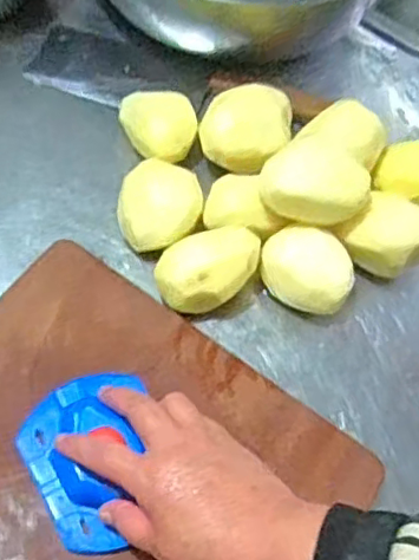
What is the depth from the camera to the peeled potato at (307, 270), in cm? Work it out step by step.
Opposite edges: (259, 270), (354, 271)
Physical size across the line of sight ≈ 8.2 cm
Apparent size = √((354 - 259)² + (271 - 270)²) = 95 px
Focal length ≈ 710 px
Depth = focal length × physical size / apparent size = 710 × 8.2 / 95 = 61.3 cm
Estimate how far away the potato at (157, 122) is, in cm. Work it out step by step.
Opposite edges: (118, 120), (197, 120)
Physical size across the line of sight ≈ 7.6 cm
Apparent size = 197 - 118 = 79 px
Depth = focal length × physical size / apparent size = 710 × 7.6 / 79 = 68.3 cm
